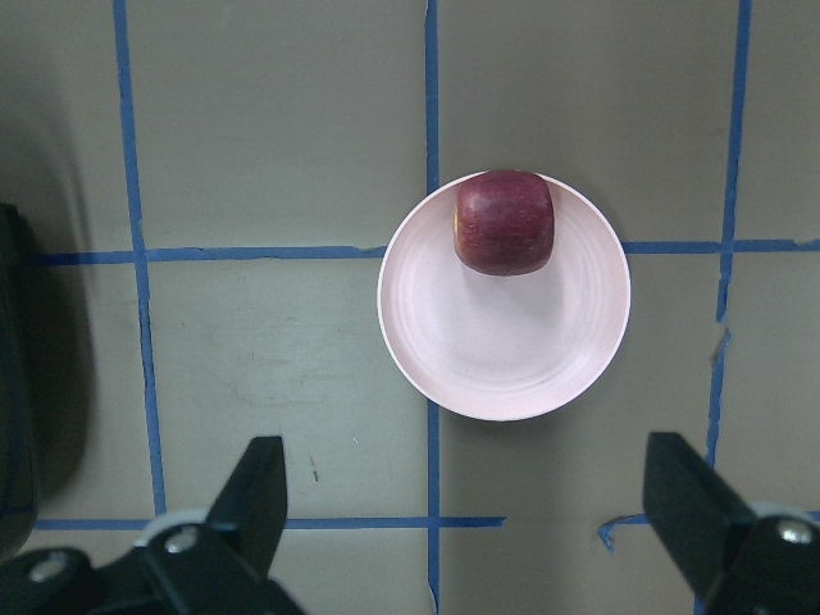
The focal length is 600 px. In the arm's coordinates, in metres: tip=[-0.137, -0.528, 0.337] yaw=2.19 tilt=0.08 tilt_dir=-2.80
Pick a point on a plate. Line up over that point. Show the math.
Plate: pixel (500, 349)
Going straight down, the gripper lands at: (435, 298)
Offset right in the picture: about 0.052 m
Offset up in the picture: about -0.042 m
Picture right, in the arm's axes = (cos(yaw), sin(yaw)) = (cos(2.19), sin(2.19)) = (-0.580, 0.814)
Picture up, in the arm's axes = (-sin(yaw), cos(yaw)) = (-0.814, -0.580)
Move = offset right * picture right + offset up * picture up = 0.052 * (-0.580, 0.814) + (-0.042) * (-0.814, -0.580) = (0.004, 0.067) m
Goal = tip + move = (-0.137, -0.528) + (0.004, 0.067) = (-0.133, -0.461) m
Distance to move = sqrt(0.004^2 + 0.067^2) = 0.067 m
Lined up to begin with (within 0.02 m)? 0.067 >= 0.02, so no
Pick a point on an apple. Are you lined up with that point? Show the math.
Apple: pixel (505, 218)
Going straight down, the gripper lands at: (435, 298)
Offset right in the picture: about 0.047 m
Offset up in the picture: about 0.064 m
Picture right, in the arm's axes = (cos(yaw), sin(yaw)) = (cos(2.19), sin(2.19)) = (-0.580, 0.814)
Picture up, in the arm's axes = (-sin(yaw), cos(yaw)) = (-0.814, -0.580)
Move = offset right * picture right + offset up * picture up = 0.047 * (-0.580, 0.814) + 0.064 * (-0.814, -0.580) = (-0.079, 0.001) m
Goal = tip + move = (-0.137, -0.528) + (-0.079, 0.001) = (-0.216, -0.527) m
Distance to move = sqrt((-0.079)^2 + 0.001^2) = 0.079 m
Lined up (within 0.02 m)? 0.079 >= 0.02, so no
